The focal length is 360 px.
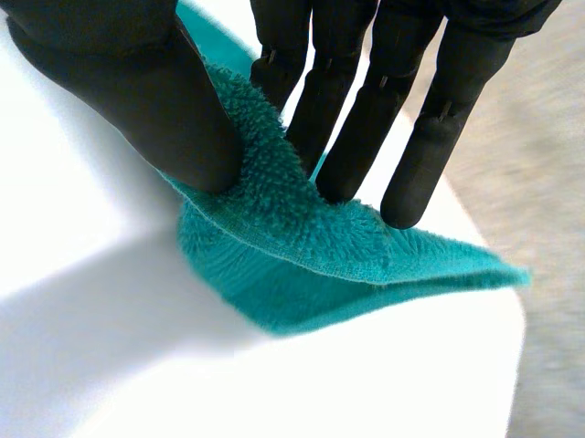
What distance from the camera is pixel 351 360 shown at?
312 millimetres

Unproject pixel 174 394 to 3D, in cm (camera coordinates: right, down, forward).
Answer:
(-6.8, 10.6, 21.2)

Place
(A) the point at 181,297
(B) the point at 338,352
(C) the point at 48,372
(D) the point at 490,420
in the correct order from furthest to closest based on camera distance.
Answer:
(D) the point at 490,420
(B) the point at 338,352
(A) the point at 181,297
(C) the point at 48,372

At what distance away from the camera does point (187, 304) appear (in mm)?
239

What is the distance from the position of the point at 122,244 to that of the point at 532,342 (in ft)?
2.402

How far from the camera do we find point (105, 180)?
24.1 cm

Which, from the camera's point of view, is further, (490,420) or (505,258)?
(505,258)

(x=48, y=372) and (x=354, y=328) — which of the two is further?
(x=354, y=328)

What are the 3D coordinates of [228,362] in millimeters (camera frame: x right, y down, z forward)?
(-41, 99, 241)

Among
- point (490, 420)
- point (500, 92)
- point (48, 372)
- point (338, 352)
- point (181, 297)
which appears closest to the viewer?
point (48, 372)

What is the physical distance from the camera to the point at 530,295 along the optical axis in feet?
2.080

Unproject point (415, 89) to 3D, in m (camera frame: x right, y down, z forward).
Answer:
(0.226, -0.226, 0.642)

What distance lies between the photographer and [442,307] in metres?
0.454

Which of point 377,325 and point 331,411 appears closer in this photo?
point 331,411

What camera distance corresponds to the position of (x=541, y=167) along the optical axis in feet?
1.854

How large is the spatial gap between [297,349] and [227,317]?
66 millimetres

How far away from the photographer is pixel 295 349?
279 millimetres

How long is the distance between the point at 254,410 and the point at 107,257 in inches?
5.46

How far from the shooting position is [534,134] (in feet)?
1.829

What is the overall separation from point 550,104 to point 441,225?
0.239 m

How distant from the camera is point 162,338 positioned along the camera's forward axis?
0.725ft

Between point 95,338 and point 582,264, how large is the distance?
68.9 cm

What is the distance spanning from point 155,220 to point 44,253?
0.224ft
